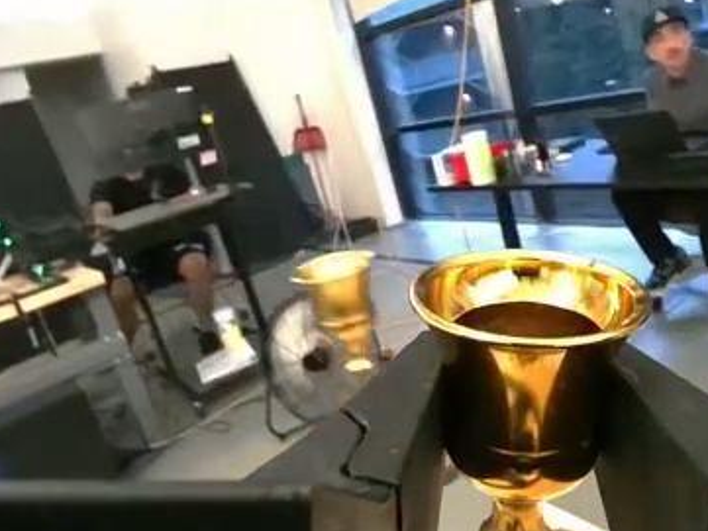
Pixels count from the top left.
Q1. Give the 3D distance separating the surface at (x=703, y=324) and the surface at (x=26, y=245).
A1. 10.2 ft.

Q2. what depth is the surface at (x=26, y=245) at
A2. 10.3 ft.

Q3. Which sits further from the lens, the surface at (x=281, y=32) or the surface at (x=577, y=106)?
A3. The surface at (x=281, y=32).

